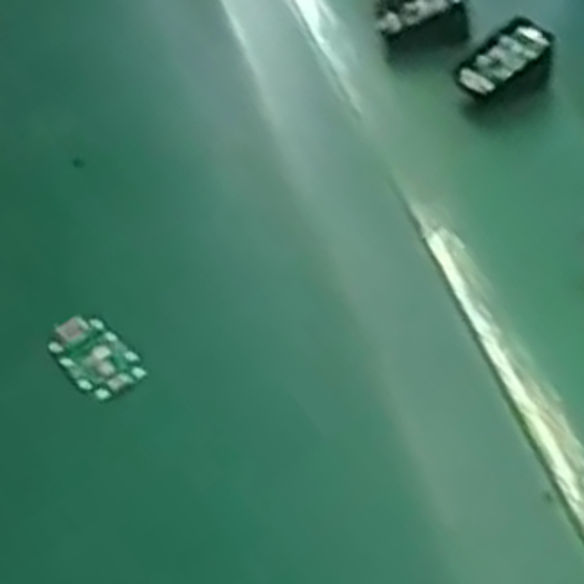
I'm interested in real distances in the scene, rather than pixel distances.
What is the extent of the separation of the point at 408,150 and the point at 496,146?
2.45 inches

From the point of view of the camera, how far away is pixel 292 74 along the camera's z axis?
37.26 inches

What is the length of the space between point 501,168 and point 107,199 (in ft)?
0.847

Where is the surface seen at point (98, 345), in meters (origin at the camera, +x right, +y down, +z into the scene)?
(-0.103, 0.027, 0.719)

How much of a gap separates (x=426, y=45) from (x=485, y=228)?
186 mm

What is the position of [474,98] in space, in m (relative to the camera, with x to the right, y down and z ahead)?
(0.122, -0.129, 0.855)

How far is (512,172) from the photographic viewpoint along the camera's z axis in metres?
0.824

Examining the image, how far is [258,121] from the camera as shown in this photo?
908 mm

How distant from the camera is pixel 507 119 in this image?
85.3cm

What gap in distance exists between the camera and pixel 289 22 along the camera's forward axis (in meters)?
0.986

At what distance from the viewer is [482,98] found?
854mm

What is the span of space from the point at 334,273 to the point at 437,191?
0.099 metres

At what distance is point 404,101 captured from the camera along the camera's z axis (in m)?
0.904

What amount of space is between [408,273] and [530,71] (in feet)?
0.553

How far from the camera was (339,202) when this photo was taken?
850 millimetres

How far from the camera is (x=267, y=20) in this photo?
3.274 ft

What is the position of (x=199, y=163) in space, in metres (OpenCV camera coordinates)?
(-0.063, -0.088, 0.890)
